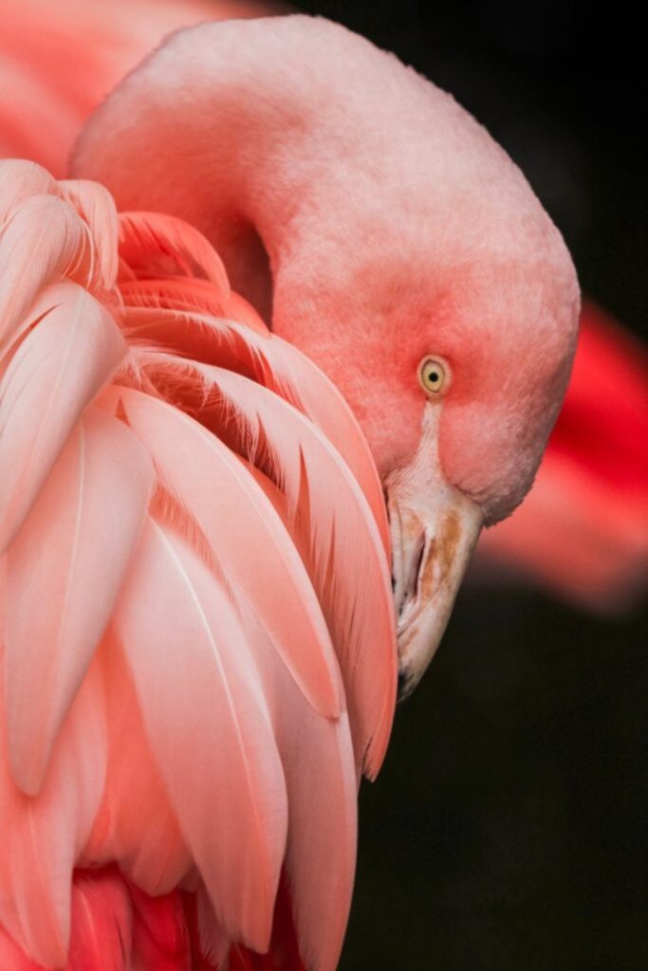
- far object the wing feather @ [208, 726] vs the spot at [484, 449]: spot at [484, 449]
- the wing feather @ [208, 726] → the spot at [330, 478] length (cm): 8.0
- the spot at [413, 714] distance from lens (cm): 62.6
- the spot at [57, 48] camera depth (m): 0.616
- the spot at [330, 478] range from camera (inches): 19.8
